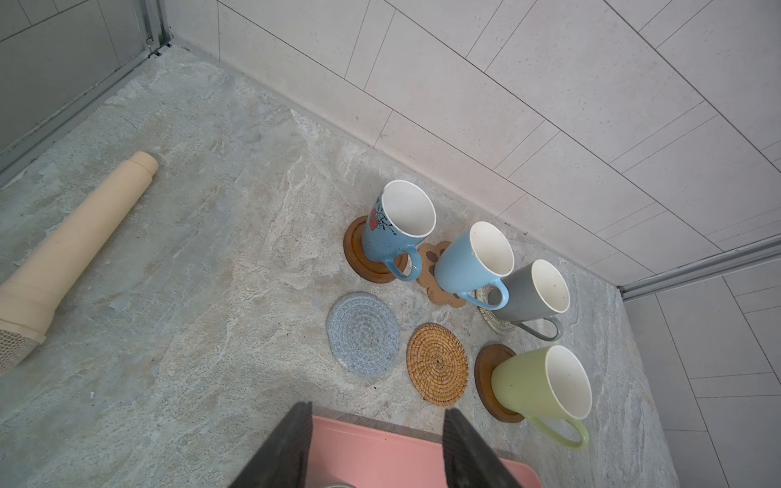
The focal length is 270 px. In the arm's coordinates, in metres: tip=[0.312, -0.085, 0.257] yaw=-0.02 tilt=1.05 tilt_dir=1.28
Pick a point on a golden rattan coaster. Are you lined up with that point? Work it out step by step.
Golden rattan coaster: pixel (437, 363)
Where the gripper would land if lowered straight down: (271, 426)
Offset right in the picture ≈ 0.220 m
Offset up in the picture ≈ 0.074 m
Picture right, in the arm's axes = (cos(yaw), sin(yaw)) = (cos(-0.02), sin(-0.02)) = (1.000, -0.020)
Picture up, in the arm's axes = (-sin(yaw), cos(yaw)) = (0.020, 1.000)
Move = offset right × picture right + offset up × picture up = 0.220 × (1.000, -0.020) + 0.074 × (0.020, 1.000) = (0.221, 0.070) m
Target = tip + move = (0.312, -0.085) + (0.221, 0.070) = (0.533, -0.015) m
Length of the move = √(0.221² + 0.070²) = 0.232 m
Lined up (within 0.02 m)? 0.232 ≥ 0.02, so no
